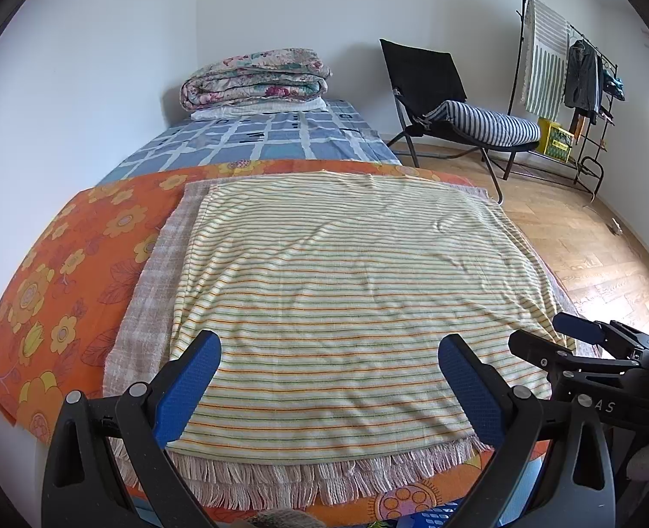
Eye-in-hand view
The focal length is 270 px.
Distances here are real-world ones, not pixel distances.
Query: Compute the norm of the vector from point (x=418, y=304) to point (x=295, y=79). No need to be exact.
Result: 119 cm
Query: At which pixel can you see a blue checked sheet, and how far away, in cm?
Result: (x=262, y=138), 79 cm
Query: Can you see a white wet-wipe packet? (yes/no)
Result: no
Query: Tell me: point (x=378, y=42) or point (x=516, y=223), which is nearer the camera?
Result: point (x=516, y=223)
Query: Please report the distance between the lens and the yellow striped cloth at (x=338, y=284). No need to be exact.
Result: 30 cm
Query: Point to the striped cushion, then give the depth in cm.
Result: (x=481, y=121), 77 cm
